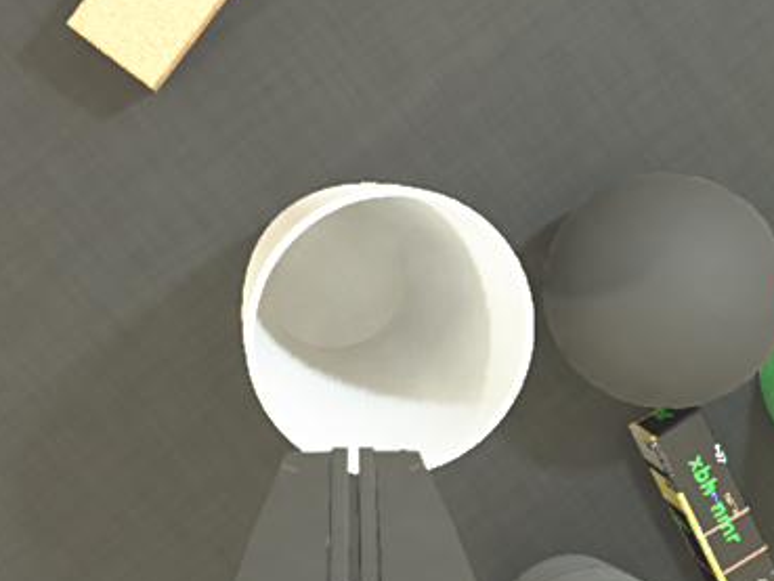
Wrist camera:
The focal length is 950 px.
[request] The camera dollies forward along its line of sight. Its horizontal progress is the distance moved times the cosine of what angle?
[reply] 75°
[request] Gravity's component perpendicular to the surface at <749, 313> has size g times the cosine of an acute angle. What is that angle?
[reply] 13°
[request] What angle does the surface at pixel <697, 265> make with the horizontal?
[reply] 23°
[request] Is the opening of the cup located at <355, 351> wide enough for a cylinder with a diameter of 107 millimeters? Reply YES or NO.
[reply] NO
